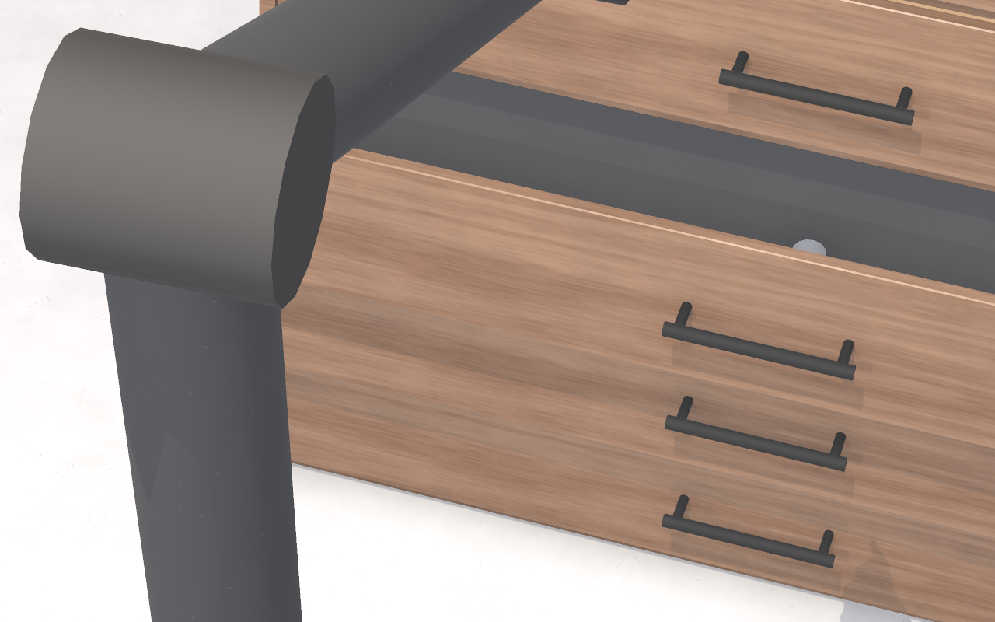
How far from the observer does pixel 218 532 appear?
880 millimetres

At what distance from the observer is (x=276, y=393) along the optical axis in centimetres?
85.2

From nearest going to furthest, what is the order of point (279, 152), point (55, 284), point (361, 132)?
point (279, 152)
point (361, 132)
point (55, 284)

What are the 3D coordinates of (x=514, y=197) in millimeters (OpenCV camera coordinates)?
(13, -82, 2317)

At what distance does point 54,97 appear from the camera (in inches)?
30.31

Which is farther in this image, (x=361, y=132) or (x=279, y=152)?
(x=361, y=132)

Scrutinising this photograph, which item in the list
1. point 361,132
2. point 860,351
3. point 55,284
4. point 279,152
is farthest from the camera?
point 55,284

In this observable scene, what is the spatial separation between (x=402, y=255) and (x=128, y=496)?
431 mm

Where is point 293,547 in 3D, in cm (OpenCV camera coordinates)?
(-5.8, 6.7, 91.6)

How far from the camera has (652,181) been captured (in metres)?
2.476

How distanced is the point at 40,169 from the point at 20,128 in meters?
2.313

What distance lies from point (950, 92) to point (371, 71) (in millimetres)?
1459

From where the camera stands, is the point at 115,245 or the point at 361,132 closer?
the point at 115,245

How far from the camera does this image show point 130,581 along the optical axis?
2.612 meters

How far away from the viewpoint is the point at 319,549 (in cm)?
265.2

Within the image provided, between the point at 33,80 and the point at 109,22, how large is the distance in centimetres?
11.9

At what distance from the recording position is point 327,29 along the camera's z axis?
2.851 feet

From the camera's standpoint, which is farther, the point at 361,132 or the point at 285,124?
the point at 361,132

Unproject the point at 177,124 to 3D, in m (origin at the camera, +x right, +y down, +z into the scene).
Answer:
(-0.076, -0.044, 0.765)

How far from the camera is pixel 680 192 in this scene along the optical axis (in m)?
2.475

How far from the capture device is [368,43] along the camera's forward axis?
34.82 inches

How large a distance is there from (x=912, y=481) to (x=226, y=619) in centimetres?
160.0

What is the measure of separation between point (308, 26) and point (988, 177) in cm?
151.8
